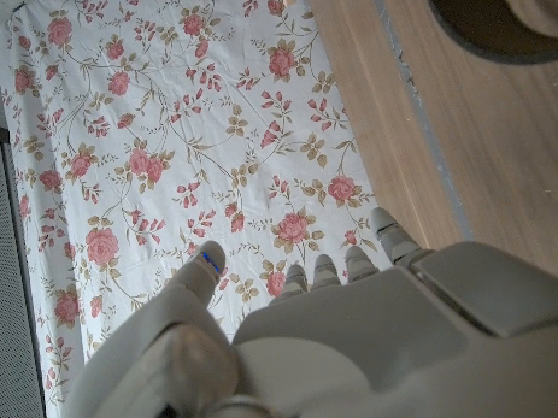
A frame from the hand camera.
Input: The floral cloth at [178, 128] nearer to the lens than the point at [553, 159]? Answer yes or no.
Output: no
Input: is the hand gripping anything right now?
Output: Nothing that I can see
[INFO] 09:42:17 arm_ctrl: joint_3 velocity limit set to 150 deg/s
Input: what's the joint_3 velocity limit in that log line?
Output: 150 deg/s
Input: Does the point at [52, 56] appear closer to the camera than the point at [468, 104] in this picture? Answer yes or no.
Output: no
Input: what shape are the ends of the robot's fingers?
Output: The fingertips are rounded.
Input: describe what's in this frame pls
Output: A grey robotic hand is over a white cloth with pink roses and brownish leaves, with a wood-grain surface to the right and a dark curved object in the top right corner.
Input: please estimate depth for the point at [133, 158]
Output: About 23.9 inches from the camera.
